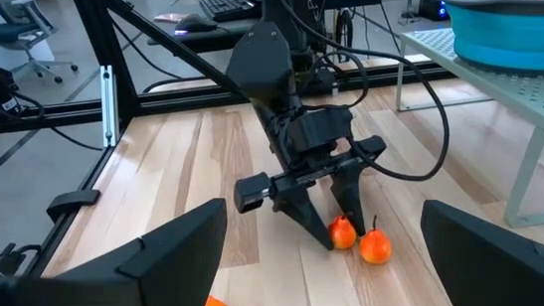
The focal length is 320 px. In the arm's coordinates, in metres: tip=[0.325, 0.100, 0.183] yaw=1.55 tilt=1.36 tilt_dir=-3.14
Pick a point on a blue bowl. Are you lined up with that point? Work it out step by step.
Blue bowl: pixel (519, 37)
Going straight down, the gripper lands: below the image
Gap right in the image ≈ 0.213 m
Gap up in the image ≈ 0.260 m
Image right, in the arm's axes = (cos(yaw), sin(yaw)) = (cos(1.55), sin(1.55)) = (0.021, 1.000)
Image up, in the arm's axes = (-sin(yaw), cos(yaw)) = (-1.000, 0.021)
Move = gap right * image right + gap up * image up = 0.213 * (0.021, 1.000) + 0.260 * (-1.000, 0.021) = (-0.256, 0.218) m
Target = tip + move = (0.325, 0.100) + (-0.256, 0.218) = (0.069, 0.318) m
Length of the move = sqrt((-0.256)^2 + 0.218^2) = 0.336 m
Lined up (within 0.02 m)? 0.336 >= 0.02, so no
